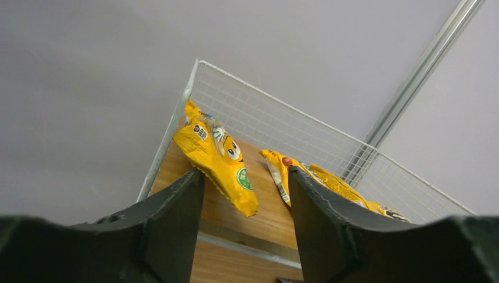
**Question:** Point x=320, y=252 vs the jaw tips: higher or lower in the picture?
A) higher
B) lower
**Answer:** B

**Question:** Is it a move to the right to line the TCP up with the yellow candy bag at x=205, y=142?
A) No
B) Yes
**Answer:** A

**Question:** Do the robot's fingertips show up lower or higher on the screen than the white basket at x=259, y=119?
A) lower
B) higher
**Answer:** A

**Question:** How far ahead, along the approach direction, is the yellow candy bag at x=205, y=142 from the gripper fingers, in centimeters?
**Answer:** 1.2 centimeters

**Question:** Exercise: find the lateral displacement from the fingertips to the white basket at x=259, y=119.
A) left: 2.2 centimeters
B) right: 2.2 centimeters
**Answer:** B

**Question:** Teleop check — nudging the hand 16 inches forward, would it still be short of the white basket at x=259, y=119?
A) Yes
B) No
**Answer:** B

